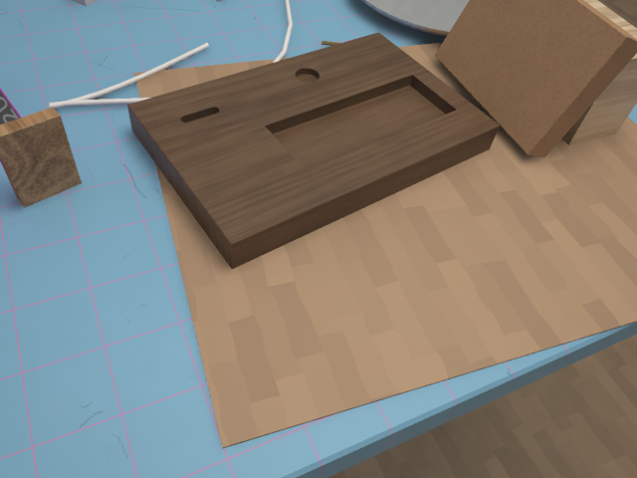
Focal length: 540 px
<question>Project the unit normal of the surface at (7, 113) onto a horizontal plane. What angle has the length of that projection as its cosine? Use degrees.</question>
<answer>23</answer>
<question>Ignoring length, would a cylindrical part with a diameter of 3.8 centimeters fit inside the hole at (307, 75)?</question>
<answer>no</answer>
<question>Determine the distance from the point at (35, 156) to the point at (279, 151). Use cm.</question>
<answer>13.1</answer>
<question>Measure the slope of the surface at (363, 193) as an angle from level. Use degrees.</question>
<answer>90</answer>
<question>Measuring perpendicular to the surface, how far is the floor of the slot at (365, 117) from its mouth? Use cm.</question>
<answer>0.9</answer>
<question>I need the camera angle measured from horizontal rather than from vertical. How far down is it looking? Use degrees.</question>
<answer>50</answer>
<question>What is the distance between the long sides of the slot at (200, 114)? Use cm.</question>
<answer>0.6</answer>
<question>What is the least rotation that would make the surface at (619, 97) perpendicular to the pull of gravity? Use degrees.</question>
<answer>90</answer>
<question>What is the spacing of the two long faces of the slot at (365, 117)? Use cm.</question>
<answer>4.6</answer>
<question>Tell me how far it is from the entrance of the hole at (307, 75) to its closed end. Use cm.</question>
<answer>0.5</answer>
